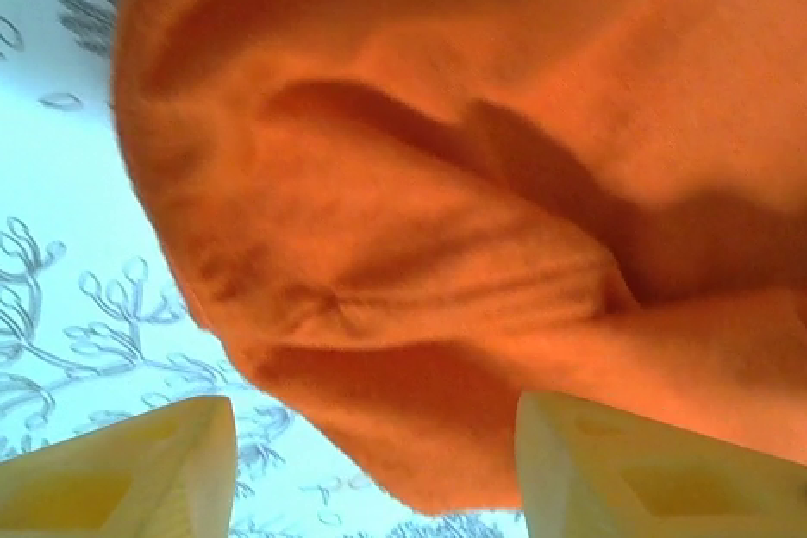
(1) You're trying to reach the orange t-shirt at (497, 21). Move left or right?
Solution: Right.
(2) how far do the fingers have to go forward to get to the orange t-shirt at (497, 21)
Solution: 3.9 cm.
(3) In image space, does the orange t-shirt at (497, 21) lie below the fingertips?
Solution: No.
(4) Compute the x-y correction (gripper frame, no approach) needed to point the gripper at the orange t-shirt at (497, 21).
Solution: Right 1.9 cm, then up 4.7 cm.
